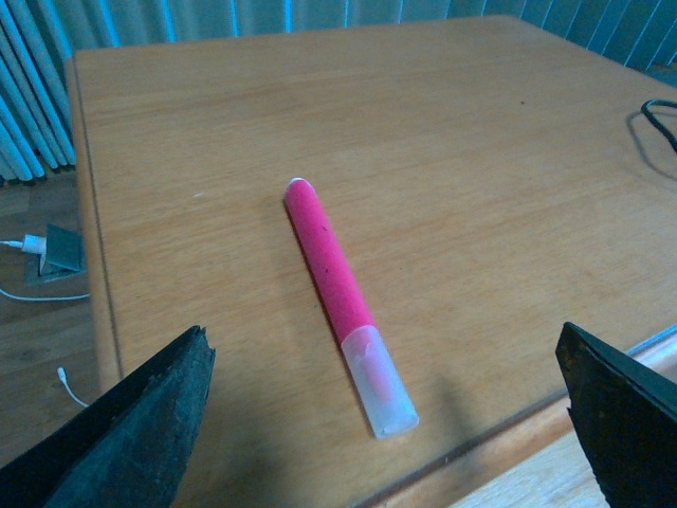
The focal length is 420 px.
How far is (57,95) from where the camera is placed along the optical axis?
3.175ft

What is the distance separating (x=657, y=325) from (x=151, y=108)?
321 millimetres

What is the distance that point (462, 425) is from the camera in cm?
14.4

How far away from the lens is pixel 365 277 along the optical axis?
0.189 meters

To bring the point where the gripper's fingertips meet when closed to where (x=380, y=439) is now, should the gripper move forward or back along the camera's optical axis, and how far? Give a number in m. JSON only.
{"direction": "forward", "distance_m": 0.037}

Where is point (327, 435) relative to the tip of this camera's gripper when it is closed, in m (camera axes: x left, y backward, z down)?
(0.014, -0.037, 0.039)

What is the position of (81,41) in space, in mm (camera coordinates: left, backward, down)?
(576, -939, -490)

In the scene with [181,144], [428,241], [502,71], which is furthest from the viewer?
[502,71]

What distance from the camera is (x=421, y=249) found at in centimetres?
20.4

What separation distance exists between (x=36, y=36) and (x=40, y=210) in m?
0.374

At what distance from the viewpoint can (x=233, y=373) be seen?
153 mm

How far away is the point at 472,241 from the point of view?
211 mm

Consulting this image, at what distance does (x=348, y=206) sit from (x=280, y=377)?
0.343ft

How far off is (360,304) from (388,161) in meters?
0.127

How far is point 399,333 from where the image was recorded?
16.9 cm

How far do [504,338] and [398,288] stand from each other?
0.156ft

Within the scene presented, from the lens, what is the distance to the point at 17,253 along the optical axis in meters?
0.890

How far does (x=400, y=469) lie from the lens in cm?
13.4

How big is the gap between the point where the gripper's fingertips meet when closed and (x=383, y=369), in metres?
0.047

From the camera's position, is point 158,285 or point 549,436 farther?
point 158,285

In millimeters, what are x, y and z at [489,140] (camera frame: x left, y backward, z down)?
(-104, -289, -83)

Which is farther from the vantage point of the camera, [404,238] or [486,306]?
[404,238]

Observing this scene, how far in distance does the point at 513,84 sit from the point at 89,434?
0.402m

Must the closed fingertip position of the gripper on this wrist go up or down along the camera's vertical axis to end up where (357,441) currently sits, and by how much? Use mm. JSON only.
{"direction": "down", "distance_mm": 41}

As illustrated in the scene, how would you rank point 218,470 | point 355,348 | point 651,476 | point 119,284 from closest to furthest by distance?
1. point 651,476
2. point 218,470
3. point 355,348
4. point 119,284

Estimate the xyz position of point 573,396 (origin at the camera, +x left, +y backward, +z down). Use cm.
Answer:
(-5.3, -9.5, 3.1)

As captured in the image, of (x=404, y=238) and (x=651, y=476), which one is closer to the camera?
(x=651, y=476)
